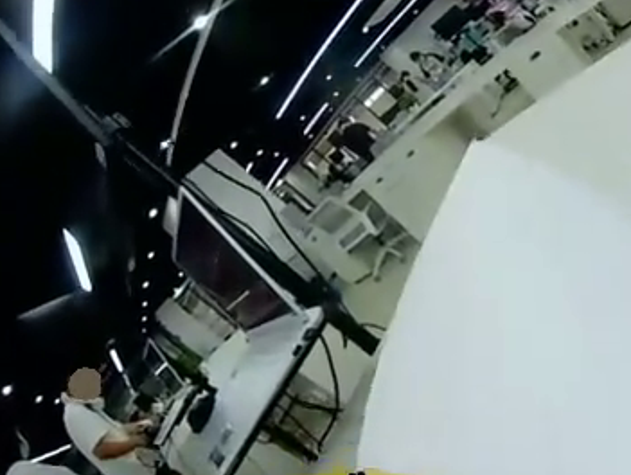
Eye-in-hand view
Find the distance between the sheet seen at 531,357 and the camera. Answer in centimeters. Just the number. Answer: 28.4
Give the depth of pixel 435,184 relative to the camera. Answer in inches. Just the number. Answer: 101.2
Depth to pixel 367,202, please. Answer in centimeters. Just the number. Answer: 323.6
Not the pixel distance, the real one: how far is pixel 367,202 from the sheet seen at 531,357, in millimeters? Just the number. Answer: 2990
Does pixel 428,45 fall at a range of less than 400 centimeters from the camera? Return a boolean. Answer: False
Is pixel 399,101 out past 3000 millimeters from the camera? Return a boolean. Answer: True
